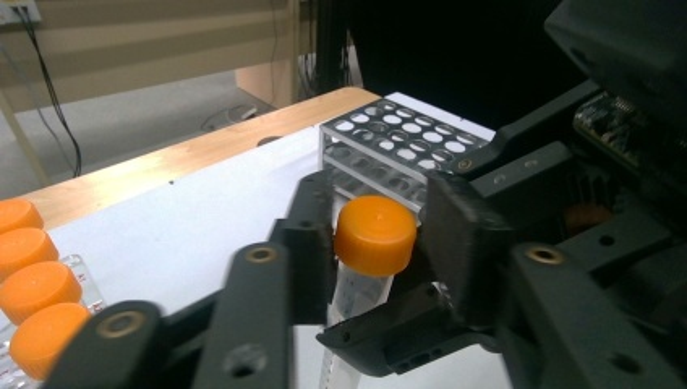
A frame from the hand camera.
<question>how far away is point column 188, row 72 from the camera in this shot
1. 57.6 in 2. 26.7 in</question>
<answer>1. 57.6 in</answer>
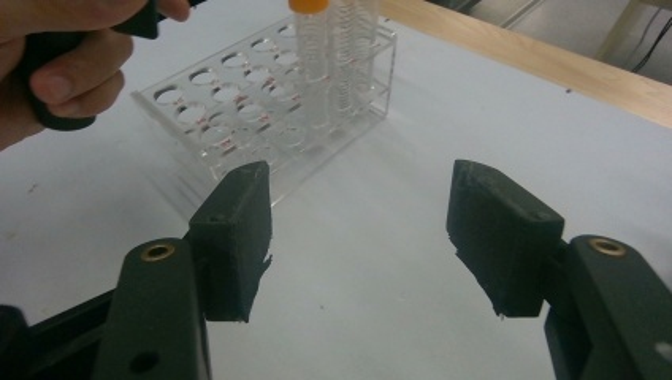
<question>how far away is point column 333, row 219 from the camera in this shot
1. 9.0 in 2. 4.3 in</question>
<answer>1. 9.0 in</answer>
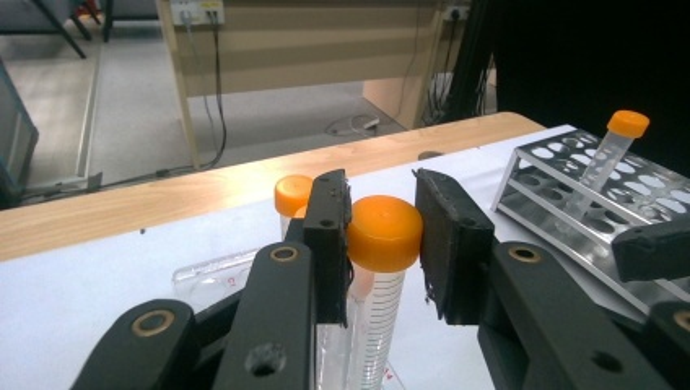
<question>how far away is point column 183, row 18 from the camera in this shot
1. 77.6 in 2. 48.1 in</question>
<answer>2. 48.1 in</answer>
